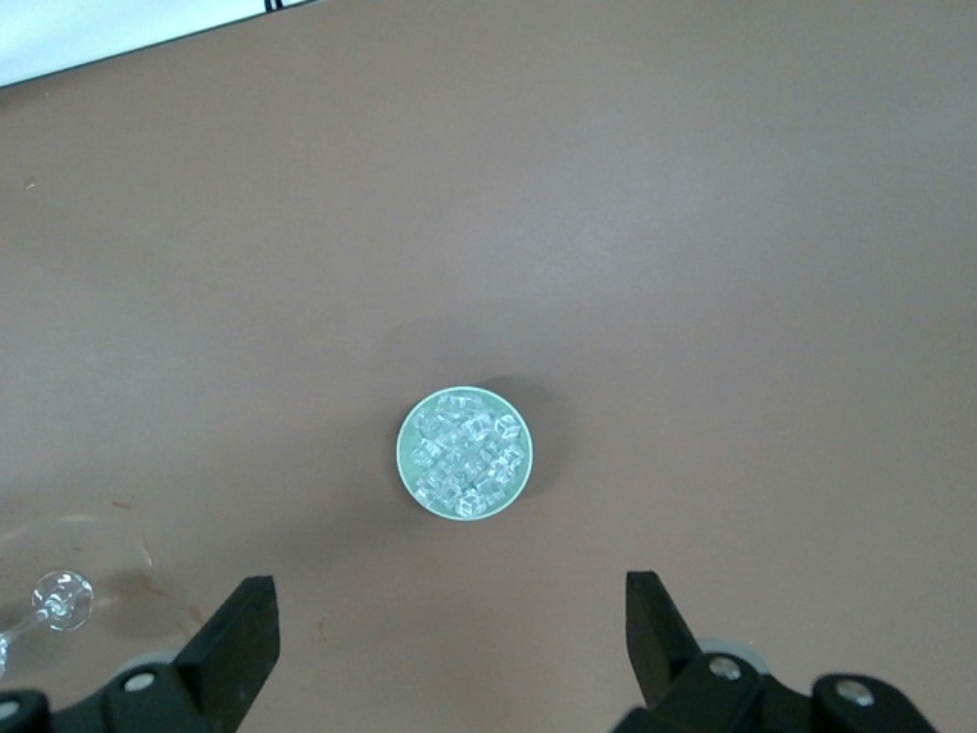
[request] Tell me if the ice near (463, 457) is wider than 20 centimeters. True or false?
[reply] False.
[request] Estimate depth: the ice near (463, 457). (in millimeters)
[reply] It's 601 millimeters away.
